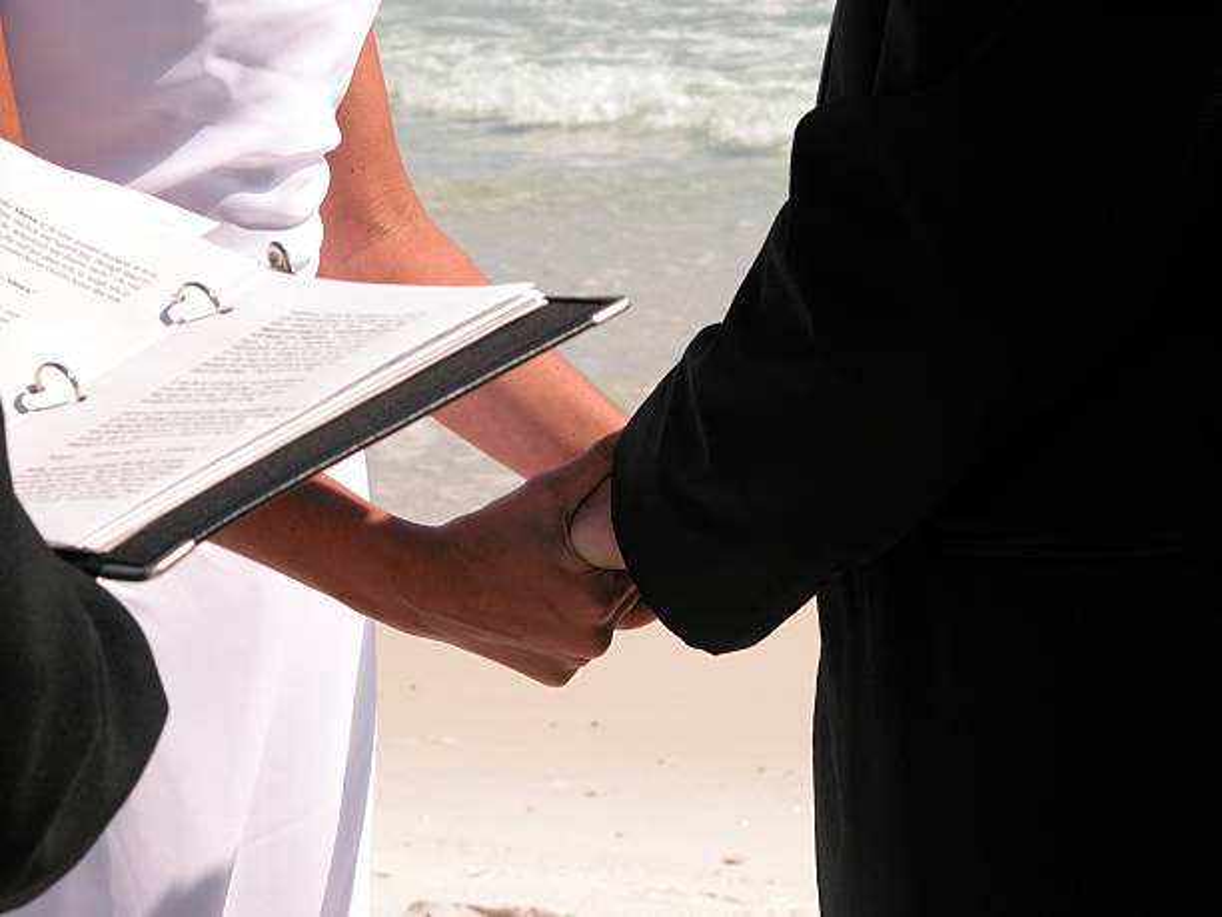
Find the depth of the surface at <426, 546>.
Answer:
1.67 m
In three-dimensional space, how far apart are the printed page at <234, 394> and the open binder at <342, 438>?
Answer:
0.08 m
depth of the printed page at <234, 394>
Answer:
1.33 m
Distance between the surface at <426, 546> and the surface at <943, 404> please
Answer:
0.42 m
